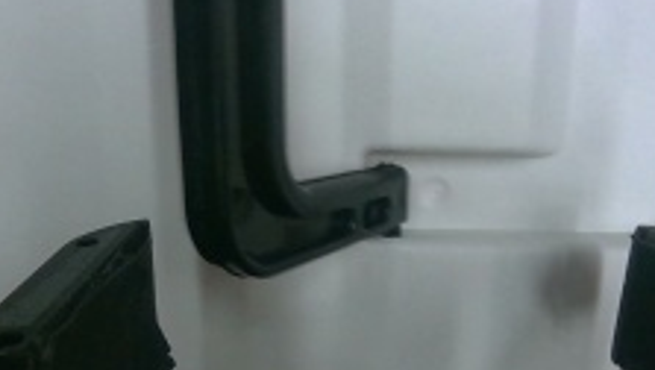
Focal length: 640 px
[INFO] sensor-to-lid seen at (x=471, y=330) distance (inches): 5
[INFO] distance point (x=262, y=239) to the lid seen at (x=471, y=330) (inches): 2
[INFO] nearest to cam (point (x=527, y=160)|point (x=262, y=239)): point (x=262, y=239)
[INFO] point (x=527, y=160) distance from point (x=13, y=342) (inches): 3
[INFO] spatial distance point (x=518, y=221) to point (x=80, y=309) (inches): 3
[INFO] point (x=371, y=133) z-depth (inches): 4
